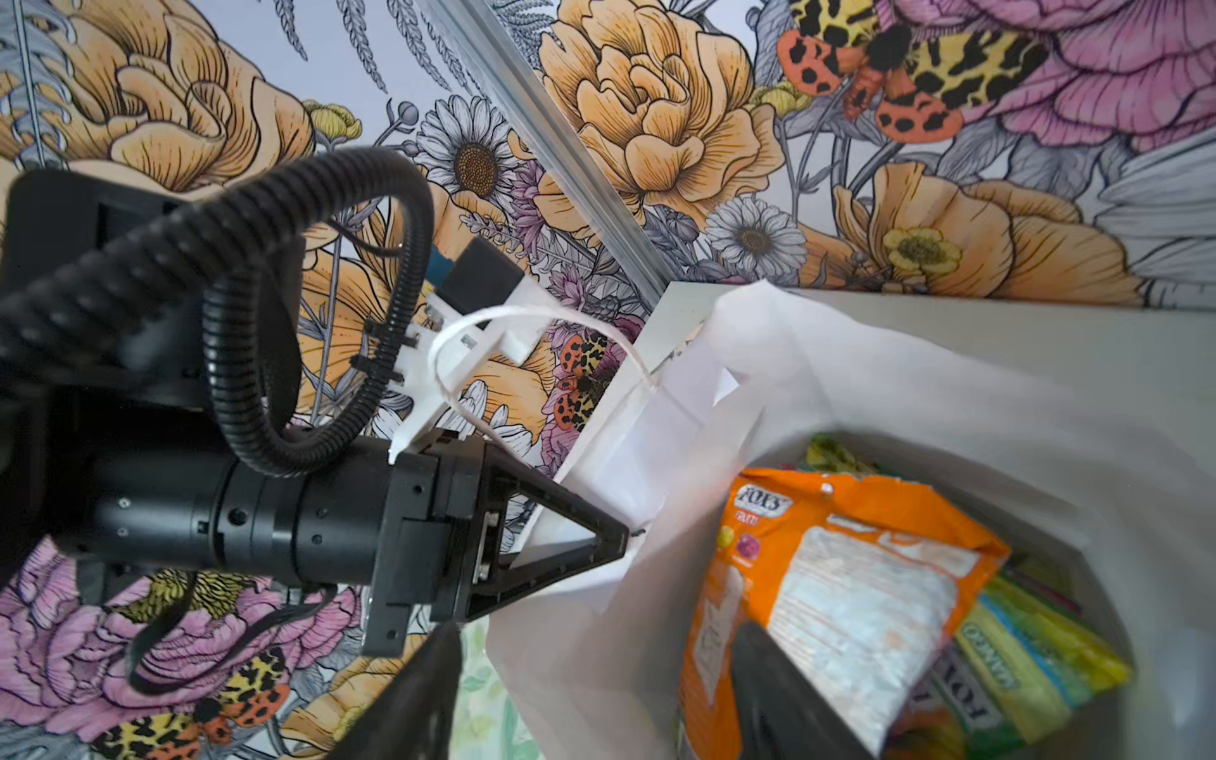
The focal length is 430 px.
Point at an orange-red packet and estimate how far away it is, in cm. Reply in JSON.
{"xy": [850, 560], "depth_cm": 16.5}
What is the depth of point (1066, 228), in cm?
29.8
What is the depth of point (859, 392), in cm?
21.1
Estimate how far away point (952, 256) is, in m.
0.36
